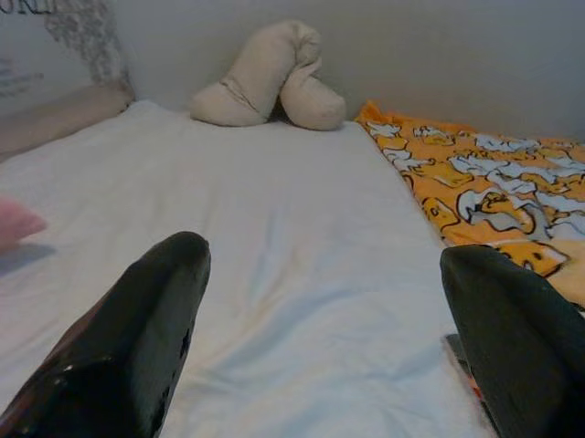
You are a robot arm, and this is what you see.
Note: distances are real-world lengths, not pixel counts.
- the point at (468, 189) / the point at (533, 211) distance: 12.3 cm
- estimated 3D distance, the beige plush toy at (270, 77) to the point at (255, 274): 77.2 cm
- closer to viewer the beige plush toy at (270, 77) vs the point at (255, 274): The point at (255, 274)
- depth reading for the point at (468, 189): 76.0 cm
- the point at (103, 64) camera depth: 110.4 cm
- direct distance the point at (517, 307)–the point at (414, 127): 120.1 cm
